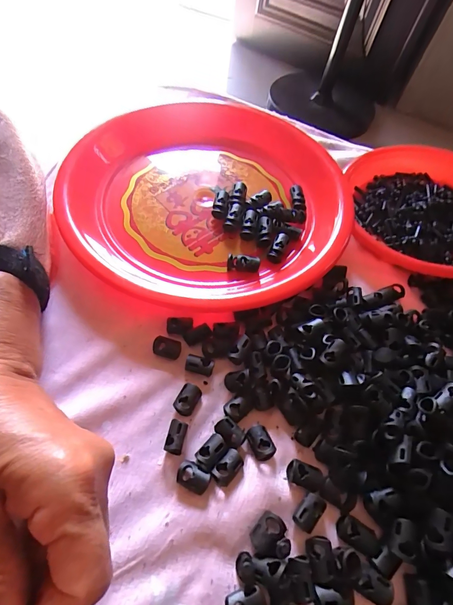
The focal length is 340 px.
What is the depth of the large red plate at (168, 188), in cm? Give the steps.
Edges: (53, 207), (352, 207)
Physical span ≈ 27.4 cm
Span in pixels = 352 - 53 = 299 px
Depth = focal length * physical span / span in pixels = 340 * 27.4 / 299 = 31.2 cm
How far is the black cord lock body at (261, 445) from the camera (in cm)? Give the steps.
Edges: (251, 426), (269, 459)
Physical span ≈ 2.4 cm
Span in pixels = sqrt((269 - 251)^2 + (459 - 426)^2) = 38 px
Depth = focal length * physical span / span in pixels = 340 * 2.4 / 38 = 21.5 cm
